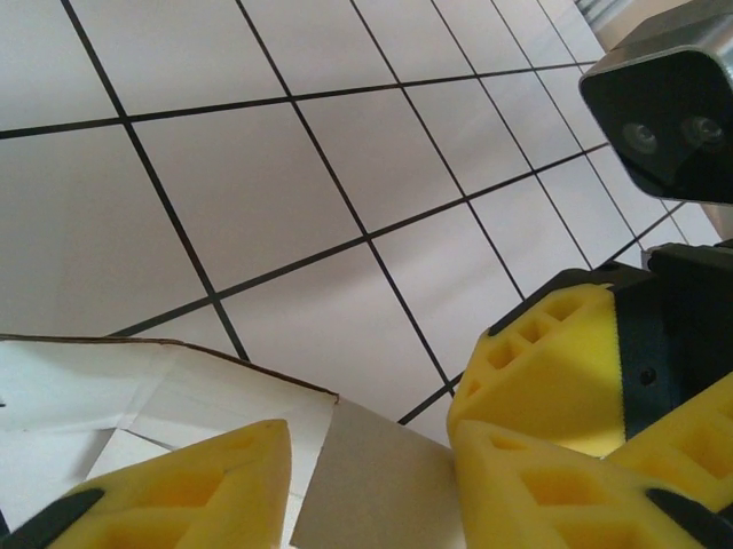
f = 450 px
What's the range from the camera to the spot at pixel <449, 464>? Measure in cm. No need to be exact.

It's 9 cm away.

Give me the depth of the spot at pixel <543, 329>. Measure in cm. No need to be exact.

13 cm.

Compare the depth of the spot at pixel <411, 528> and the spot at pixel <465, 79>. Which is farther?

The spot at pixel <465, 79> is the farther one.

